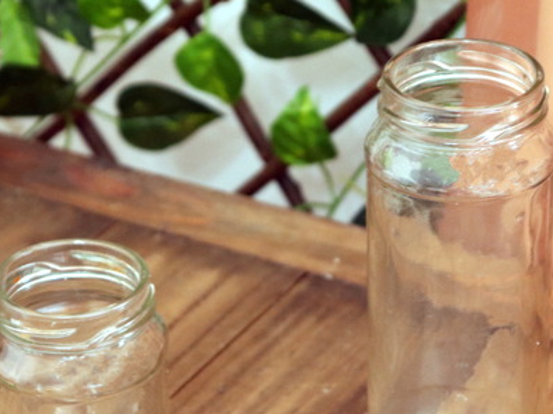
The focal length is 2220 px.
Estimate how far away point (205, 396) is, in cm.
87.5
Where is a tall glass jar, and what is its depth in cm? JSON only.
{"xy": [459, 279], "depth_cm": 81.9}
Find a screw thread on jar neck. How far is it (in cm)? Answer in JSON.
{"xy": [463, 90], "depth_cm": 79.6}
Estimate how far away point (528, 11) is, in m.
0.880
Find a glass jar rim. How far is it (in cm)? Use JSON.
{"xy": [465, 47], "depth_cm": 78.6}
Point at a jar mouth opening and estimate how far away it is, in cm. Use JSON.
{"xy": [72, 282], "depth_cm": 83.0}
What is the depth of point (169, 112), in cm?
122.4
